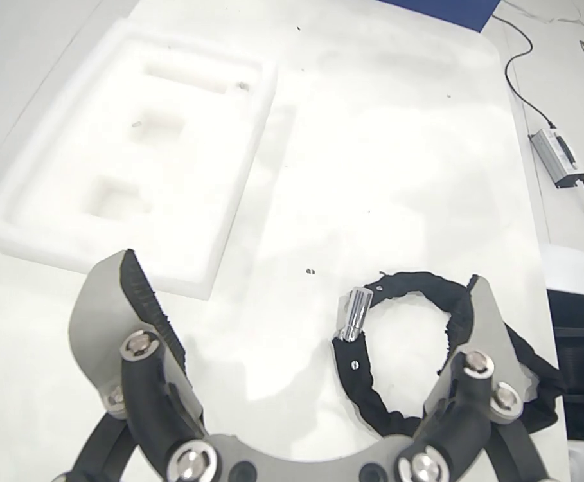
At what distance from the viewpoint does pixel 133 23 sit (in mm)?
397

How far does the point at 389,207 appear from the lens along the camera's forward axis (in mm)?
367

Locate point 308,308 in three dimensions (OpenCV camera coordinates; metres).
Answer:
(0.016, 0.067, 0.303)

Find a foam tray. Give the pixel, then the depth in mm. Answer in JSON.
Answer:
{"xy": [40, 211], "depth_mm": 277}

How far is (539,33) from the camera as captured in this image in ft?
5.883

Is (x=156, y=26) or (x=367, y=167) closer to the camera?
(x=367, y=167)

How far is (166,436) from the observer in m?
0.065

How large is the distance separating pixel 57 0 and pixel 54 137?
1.599m

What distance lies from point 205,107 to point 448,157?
12.53 inches

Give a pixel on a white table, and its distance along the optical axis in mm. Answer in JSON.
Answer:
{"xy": [380, 108], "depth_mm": 437}

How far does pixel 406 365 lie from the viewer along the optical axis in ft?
0.945

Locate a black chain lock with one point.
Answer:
(365,388)

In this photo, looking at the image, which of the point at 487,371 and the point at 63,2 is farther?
the point at 63,2

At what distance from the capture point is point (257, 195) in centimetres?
35.3

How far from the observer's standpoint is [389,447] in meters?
0.060

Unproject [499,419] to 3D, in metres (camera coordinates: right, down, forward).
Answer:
(0.053, 0.046, 0.071)

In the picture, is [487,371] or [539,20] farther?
[539,20]

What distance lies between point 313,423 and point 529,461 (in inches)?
8.86

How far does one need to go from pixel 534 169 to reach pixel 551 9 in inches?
64.26

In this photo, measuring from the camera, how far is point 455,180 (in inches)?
15.66
